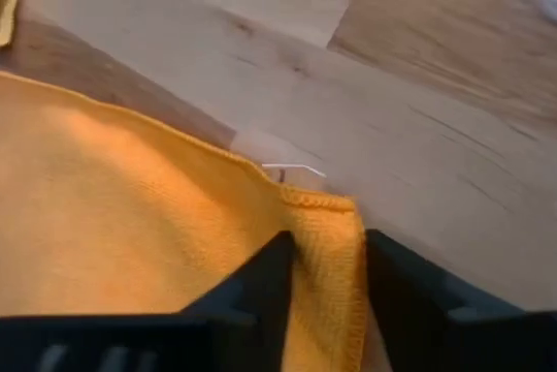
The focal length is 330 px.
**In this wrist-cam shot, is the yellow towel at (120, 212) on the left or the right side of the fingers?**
Hmm, left.

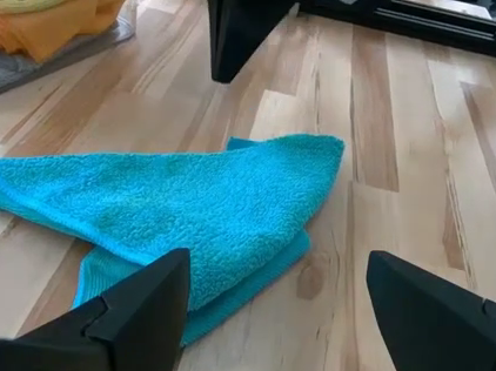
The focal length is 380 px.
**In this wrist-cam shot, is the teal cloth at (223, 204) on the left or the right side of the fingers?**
Hmm, left.

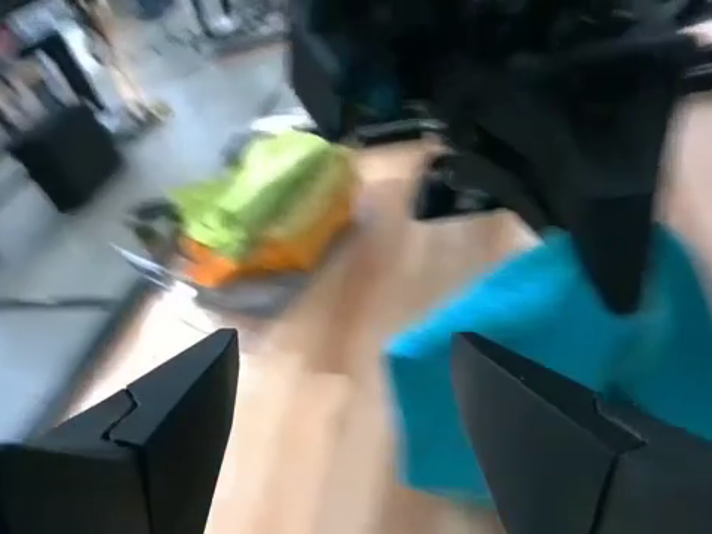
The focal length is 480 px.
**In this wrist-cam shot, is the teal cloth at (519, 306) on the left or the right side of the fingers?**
Hmm, right.

